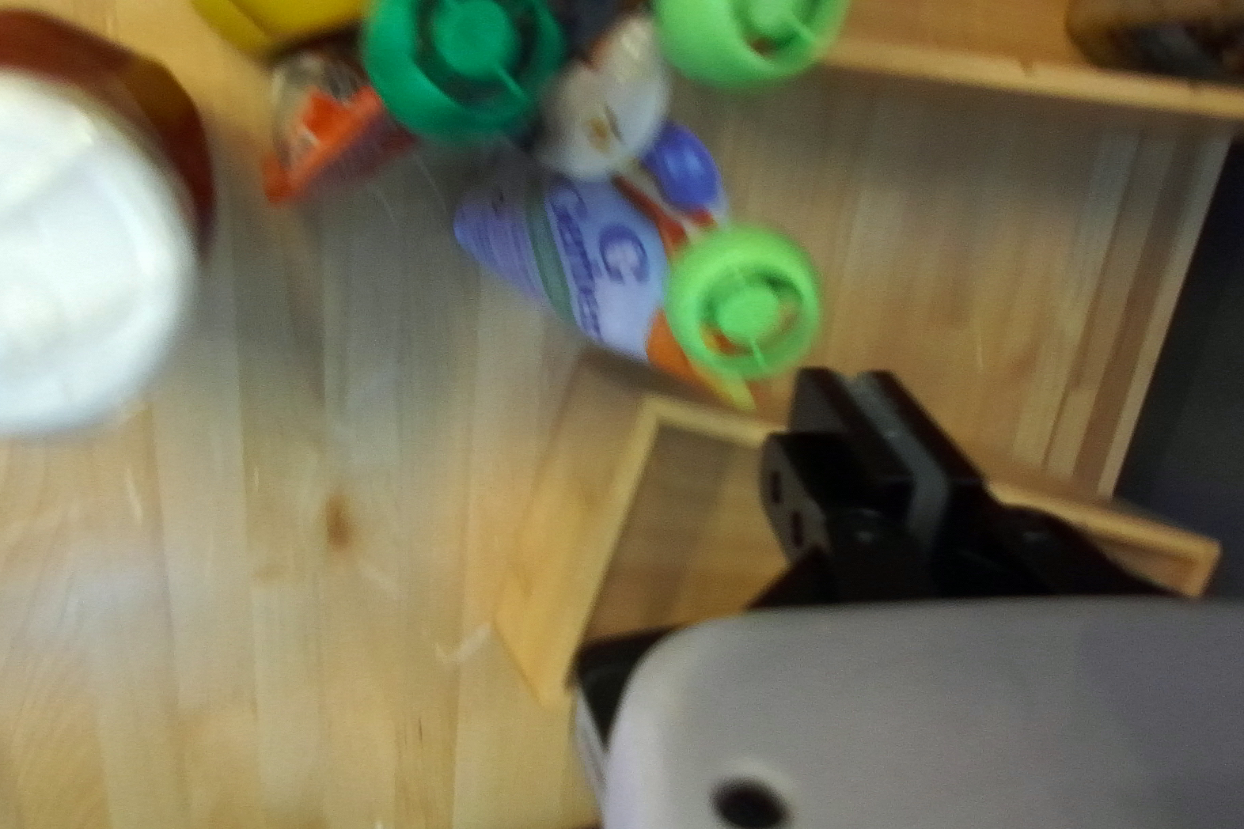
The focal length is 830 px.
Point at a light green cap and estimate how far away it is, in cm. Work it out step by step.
Position in the image: (742, 283)
Endpoints: (724, 374), (763, 228)
Apparent size = sqrt((763 - 724)**2 + (374 - 228)**2) = 151 px
Real size ~ 3.0 cm
Distance from the camera = focal length * real size / apparent size = 830 * 3.0 / 151 = 16.5 cm
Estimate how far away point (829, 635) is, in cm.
9.0
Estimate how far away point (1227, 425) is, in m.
0.578
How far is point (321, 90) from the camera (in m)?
0.200
